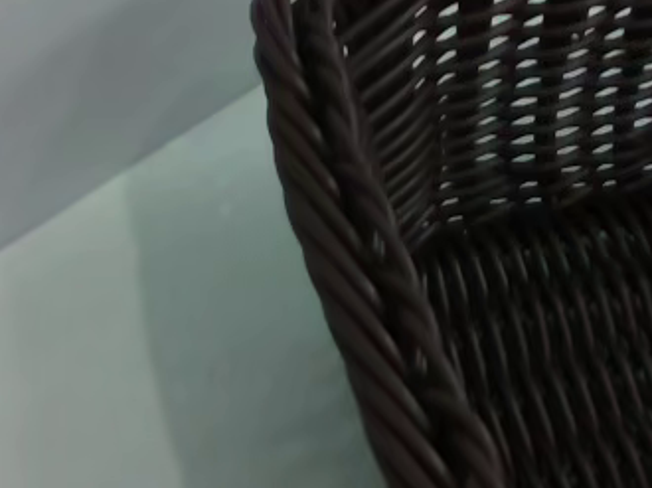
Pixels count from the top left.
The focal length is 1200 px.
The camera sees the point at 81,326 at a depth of 44.5 centimeters.
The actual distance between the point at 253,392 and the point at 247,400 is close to 0.4 centimeters.
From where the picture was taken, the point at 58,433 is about 42.1 centimeters away.
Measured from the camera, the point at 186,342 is 44.7 centimeters away.
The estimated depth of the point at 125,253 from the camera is 46.5 centimeters.
